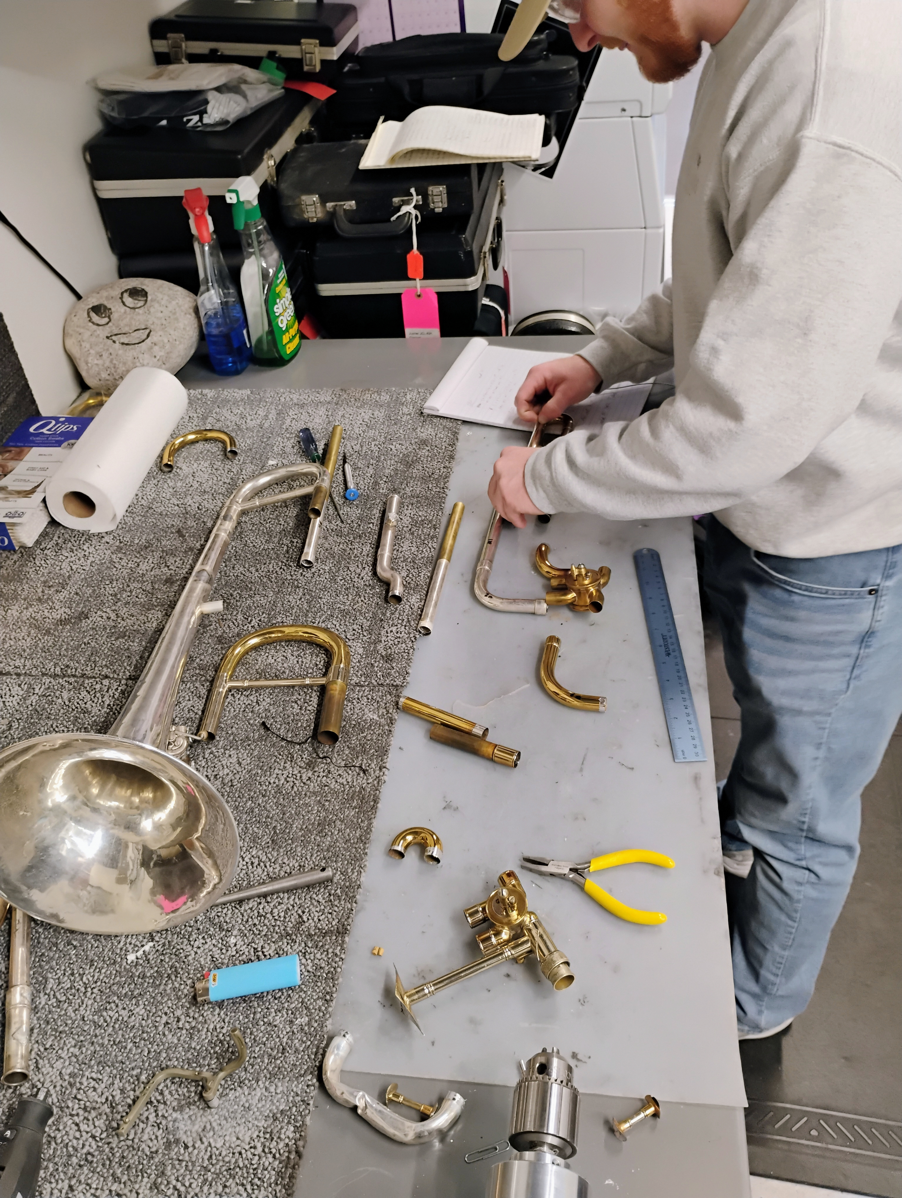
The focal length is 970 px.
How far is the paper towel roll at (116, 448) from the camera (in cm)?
132.1
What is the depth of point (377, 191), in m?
1.586
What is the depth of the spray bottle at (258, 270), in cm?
151.0
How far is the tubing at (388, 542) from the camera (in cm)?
116.7
